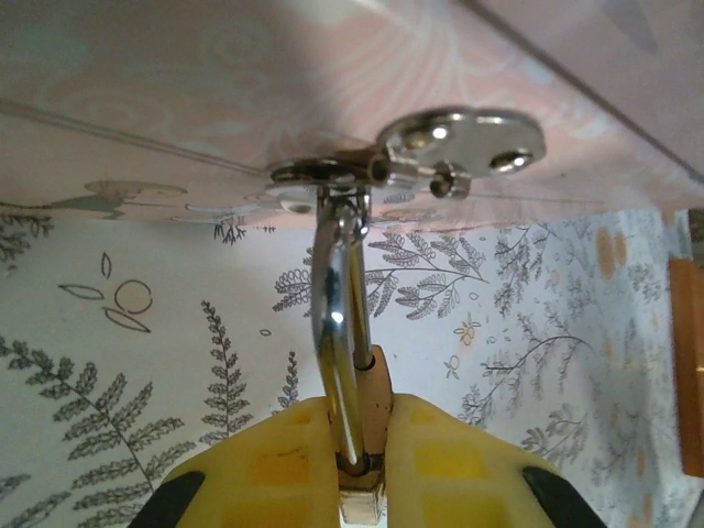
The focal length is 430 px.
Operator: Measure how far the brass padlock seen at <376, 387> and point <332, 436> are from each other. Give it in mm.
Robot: 16 millimetres.
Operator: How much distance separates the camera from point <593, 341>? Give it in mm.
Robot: 276 millimetres.
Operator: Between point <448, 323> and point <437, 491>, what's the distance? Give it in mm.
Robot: 111 millimetres.
